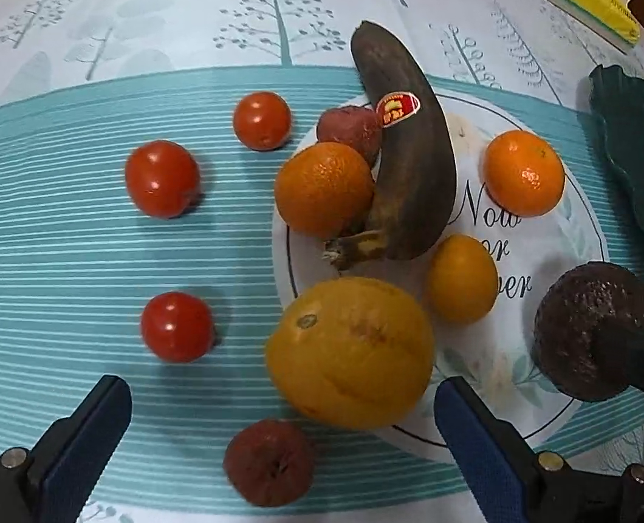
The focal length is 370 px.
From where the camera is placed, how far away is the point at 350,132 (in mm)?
152

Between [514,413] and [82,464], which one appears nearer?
[82,464]

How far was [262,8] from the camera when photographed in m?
0.217

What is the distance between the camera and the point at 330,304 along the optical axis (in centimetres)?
10.7

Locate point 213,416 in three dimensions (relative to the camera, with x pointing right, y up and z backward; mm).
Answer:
(-41, -60, -132)

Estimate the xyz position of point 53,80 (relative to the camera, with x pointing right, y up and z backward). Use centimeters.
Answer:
(-17.4, 12.5, -18.0)

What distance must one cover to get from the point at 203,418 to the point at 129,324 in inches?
1.97

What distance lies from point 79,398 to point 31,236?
8.6 centimetres

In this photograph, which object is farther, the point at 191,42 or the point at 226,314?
the point at 191,42

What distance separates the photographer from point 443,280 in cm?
13.8

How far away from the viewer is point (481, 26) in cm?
24.5

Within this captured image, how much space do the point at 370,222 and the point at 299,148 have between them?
0.065 m

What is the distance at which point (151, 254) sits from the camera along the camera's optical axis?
15.0 centimetres

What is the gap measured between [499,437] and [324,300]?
0.205ft

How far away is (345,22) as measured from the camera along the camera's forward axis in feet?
0.718

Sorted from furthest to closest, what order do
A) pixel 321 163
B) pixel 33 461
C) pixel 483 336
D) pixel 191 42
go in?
pixel 191 42, pixel 483 336, pixel 321 163, pixel 33 461

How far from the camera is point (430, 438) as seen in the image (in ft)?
0.456

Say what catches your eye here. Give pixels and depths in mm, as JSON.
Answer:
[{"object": "wrinkled red fruit", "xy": [270, 461], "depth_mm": 106}, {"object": "avocado", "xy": [590, 331], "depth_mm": 116}, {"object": "dark banana", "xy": [408, 149], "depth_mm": 145}]
